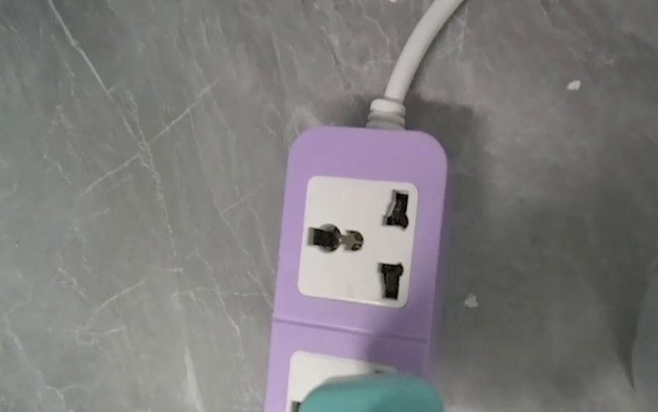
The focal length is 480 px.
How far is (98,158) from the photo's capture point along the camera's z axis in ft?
0.681

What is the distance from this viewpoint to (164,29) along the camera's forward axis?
0.670ft

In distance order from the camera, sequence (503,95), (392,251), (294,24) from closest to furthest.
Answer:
1. (392,251)
2. (503,95)
3. (294,24)

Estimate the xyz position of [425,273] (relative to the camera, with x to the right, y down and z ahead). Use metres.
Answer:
(0.026, 0.017, 0.125)

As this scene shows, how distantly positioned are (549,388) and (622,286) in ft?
0.124

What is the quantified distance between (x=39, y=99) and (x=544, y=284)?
0.698ft

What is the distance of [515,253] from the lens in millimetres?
155

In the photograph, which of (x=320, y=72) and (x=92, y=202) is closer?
(x=320, y=72)

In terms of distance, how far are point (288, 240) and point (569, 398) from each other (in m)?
0.101

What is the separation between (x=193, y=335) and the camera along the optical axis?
0.607 ft

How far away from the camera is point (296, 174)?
0.140 metres

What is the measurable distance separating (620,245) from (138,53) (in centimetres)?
18.9

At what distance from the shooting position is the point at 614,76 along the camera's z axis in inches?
6.04

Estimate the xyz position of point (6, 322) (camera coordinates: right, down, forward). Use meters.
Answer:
(-0.137, 0.048, 0.214)

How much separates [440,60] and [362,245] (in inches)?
2.93

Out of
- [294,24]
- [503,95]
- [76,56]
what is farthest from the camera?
[76,56]

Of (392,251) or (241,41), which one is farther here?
(241,41)

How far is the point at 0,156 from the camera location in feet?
0.737

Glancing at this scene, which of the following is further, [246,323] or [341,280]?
[246,323]

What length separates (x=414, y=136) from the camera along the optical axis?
0.133 meters

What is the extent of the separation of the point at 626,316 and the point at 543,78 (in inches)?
3.00

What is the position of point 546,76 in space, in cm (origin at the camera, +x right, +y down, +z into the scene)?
(7.2, -3.9, 16.0)

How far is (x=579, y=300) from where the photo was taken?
5.80 inches
